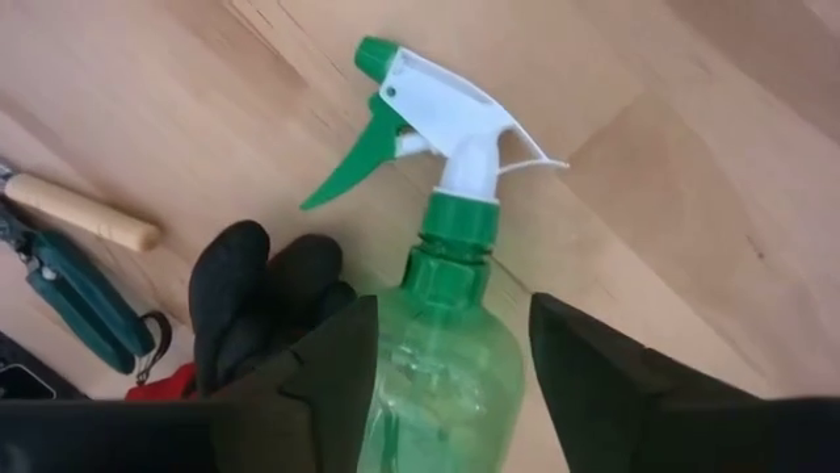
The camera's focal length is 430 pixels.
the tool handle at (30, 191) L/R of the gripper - Left.
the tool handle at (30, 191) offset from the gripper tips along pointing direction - 13.9 centimetres.
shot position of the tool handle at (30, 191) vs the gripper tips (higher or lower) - Higher.
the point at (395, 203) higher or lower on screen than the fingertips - Higher.
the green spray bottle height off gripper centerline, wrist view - Down 4.7 centimetres.
